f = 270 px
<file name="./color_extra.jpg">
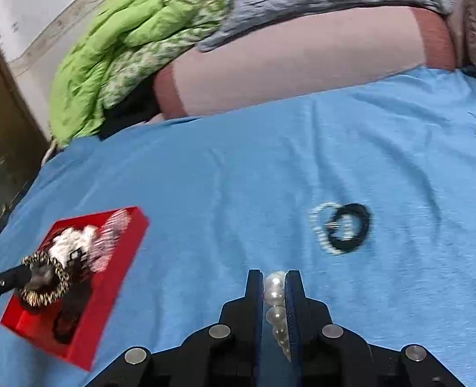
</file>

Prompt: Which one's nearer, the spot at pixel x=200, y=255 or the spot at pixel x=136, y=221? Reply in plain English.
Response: In this photo, of the spot at pixel x=200, y=255 and the spot at pixel x=136, y=221, the one closer to the camera is the spot at pixel x=200, y=255.

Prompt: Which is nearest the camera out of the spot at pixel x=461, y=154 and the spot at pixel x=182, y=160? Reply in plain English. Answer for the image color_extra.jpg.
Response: Comparing how far the spot at pixel x=461, y=154 and the spot at pixel x=182, y=160 are from the camera, the nearer is the spot at pixel x=461, y=154.

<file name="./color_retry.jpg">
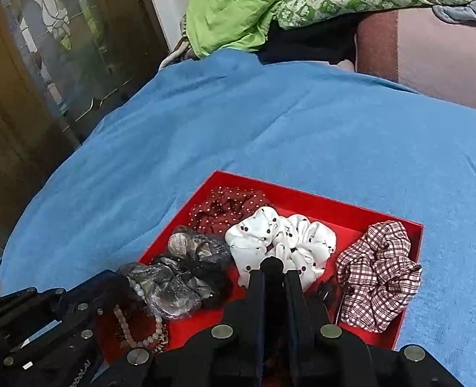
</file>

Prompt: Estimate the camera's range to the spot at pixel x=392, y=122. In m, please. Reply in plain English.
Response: From where the picture was taken, the spot at pixel x=392, y=122 is about 0.353 metres away.

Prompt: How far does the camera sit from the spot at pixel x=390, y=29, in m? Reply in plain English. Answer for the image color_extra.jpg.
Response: The distance from the camera to the spot at pixel x=390, y=29 is 0.459 metres.

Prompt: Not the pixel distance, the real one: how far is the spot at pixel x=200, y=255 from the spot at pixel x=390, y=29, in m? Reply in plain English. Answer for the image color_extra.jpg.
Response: The Euclidean distance from the spot at pixel x=200, y=255 to the spot at pixel x=390, y=29 measures 0.604 metres.

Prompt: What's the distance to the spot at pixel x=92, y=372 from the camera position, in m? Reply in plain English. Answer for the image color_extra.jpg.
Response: The range from the camera to the spot at pixel x=92, y=372 is 0.223 metres.

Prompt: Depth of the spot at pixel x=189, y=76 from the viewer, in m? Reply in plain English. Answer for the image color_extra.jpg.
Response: The distance between the lens and the spot at pixel x=189, y=76 is 0.637 metres.

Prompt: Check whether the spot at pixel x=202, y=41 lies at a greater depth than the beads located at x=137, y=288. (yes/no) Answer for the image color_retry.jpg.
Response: yes

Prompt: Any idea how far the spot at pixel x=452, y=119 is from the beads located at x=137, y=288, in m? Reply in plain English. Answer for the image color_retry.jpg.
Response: Taking depth into account, the spot at pixel x=452, y=119 and the beads located at x=137, y=288 are 0.482 metres apart.

